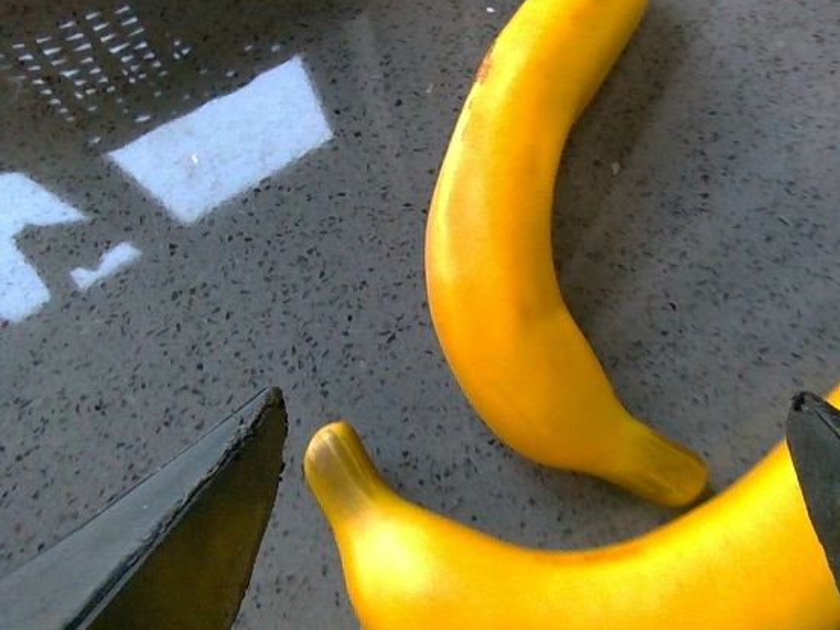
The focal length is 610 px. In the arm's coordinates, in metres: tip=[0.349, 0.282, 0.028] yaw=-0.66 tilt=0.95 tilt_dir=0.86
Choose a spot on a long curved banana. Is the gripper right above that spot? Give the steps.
Long curved banana: at (738, 565)
Spot straight below the gripper: (491, 463)
Error right in the image ≈ 0.053 m
Error up in the image ≈ -0.025 m
Image right, in the arm's axes = (cos(yaw), sin(yaw)) = (cos(-0.66), sin(-0.66)) = (0.790, -0.613)
Image up, in the arm's axes = (-sin(yaw), cos(yaw)) = (0.613, 0.790)
Move = error right × image right + error up × image up = 0.053 × (0.790, -0.613) + (-0.025) × (0.613, 0.790) = (0.027, -0.052) m
Goal = tip + move = (0.349, 0.282) + (0.027, -0.052) = (0.376, 0.230) m
Distance to move = √(0.027² + (-0.052)²) = 0.059 m
Lined up (within 0.02 m)? 0.059 ≥ 0.02, so no
